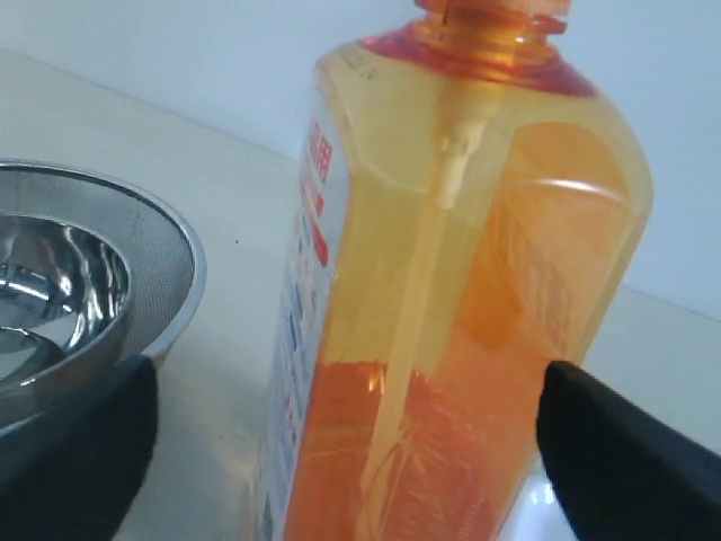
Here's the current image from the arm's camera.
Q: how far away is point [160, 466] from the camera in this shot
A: approx. 26.6 cm
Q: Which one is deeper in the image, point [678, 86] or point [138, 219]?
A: point [678, 86]
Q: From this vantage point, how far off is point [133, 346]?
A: approx. 23.2 cm
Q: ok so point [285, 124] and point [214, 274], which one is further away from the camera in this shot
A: point [285, 124]
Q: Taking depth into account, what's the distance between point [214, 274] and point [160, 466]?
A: approx. 17.0 cm
